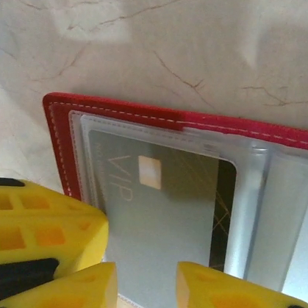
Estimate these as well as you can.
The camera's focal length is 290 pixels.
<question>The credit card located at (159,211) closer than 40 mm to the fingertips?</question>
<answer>Yes</answer>
